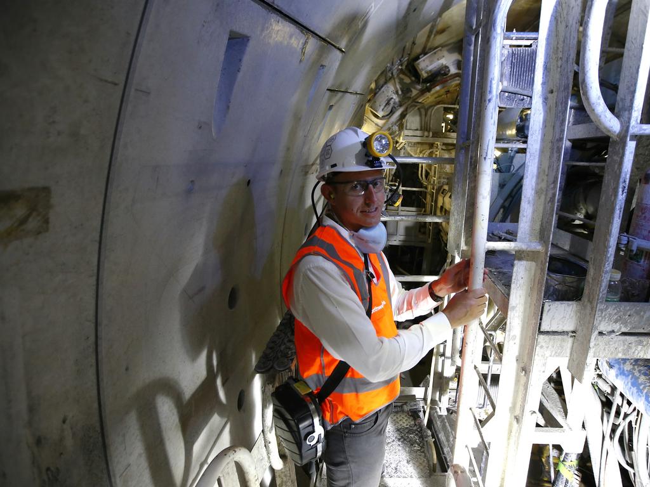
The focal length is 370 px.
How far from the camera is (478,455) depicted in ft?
12.8

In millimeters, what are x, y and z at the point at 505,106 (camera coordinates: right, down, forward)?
(1830, -1386, 3770)

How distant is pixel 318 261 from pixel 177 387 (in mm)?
845

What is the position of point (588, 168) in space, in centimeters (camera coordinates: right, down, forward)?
(239, -68, 338)

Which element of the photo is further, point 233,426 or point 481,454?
point 481,454

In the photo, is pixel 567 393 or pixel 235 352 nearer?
pixel 235 352

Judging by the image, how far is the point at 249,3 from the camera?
1311mm

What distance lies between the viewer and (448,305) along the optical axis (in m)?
1.93

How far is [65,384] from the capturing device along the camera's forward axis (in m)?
1.03

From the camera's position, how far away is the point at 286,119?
2.22 metres

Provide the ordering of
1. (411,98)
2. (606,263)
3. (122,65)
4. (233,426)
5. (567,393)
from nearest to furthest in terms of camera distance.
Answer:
(122,65) → (606,263) → (233,426) → (567,393) → (411,98)

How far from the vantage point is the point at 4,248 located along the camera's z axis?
2.65ft

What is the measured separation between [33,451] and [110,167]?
0.77 m

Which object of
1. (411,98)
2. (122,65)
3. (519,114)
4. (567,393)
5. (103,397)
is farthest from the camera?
(411,98)

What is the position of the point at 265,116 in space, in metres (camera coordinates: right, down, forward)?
(-0.30, -0.64, 1.89)

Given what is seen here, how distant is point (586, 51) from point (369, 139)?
0.92 meters

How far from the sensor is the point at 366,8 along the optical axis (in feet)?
7.30

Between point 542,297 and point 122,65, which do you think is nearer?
point 122,65

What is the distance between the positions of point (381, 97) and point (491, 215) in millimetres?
2332

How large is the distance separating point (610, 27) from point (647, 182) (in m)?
1.52

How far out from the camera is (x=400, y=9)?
2.71m

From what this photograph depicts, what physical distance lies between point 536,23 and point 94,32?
17.4ft

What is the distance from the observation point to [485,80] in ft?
5.85
